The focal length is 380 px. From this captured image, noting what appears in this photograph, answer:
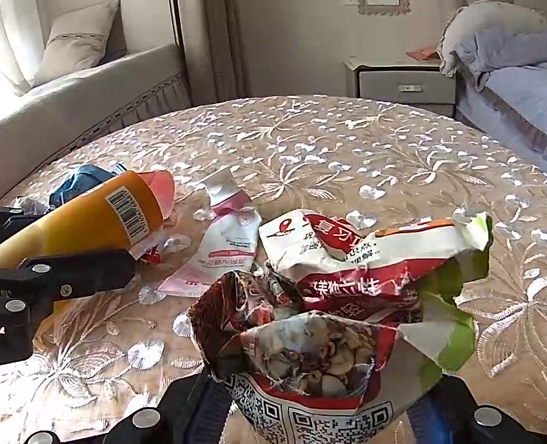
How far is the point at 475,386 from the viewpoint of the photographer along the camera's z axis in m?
0.153

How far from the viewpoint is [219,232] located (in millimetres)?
304

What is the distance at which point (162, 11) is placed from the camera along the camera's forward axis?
4.485ft

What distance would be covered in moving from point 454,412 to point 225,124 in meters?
0.560

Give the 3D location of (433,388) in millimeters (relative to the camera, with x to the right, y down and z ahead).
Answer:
(37, 38, 75)

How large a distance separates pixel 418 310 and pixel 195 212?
0.954 ft

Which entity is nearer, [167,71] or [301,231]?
[301,231]

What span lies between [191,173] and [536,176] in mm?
385

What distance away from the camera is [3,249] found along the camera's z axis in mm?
131

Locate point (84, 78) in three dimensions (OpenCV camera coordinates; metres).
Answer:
(-0.483, -0.368, 0.818)

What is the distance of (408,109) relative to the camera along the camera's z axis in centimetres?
55.5

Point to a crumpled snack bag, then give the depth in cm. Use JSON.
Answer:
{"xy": [336, 305], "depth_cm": 7.7}

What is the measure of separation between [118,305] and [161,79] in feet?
4.028

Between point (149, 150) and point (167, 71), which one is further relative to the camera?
point (167, 71)

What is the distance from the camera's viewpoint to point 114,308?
9.68 inches

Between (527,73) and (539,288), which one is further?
(527,73)

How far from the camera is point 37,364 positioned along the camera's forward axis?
0.207 m

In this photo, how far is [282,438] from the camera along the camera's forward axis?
7.7 cm
